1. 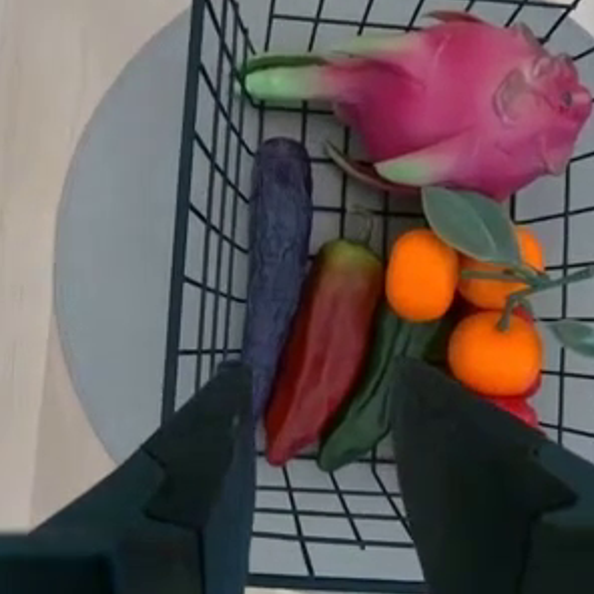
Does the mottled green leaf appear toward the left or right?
Right
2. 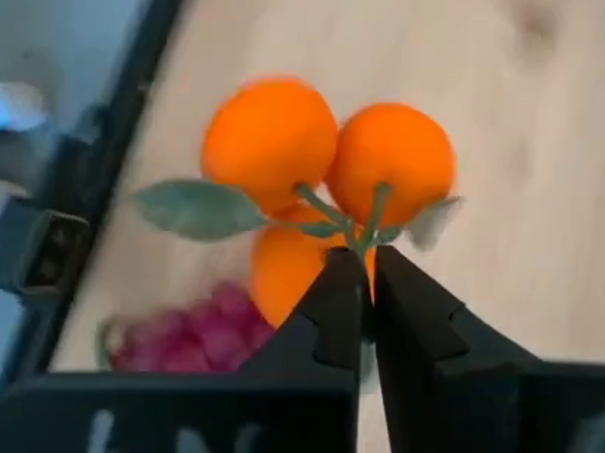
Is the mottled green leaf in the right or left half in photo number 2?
Left
